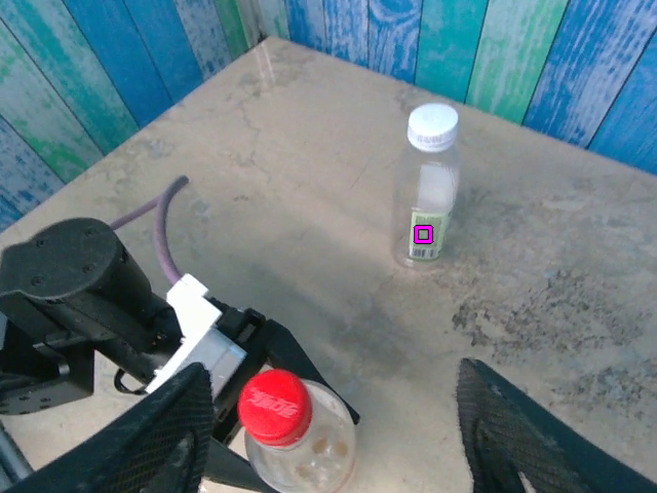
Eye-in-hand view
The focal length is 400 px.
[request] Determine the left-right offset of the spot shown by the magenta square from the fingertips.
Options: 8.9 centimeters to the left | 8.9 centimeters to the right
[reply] 8.9 centimeters to the right
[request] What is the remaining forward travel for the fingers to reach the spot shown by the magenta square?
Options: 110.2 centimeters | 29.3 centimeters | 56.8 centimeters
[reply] 29.3 centimeters
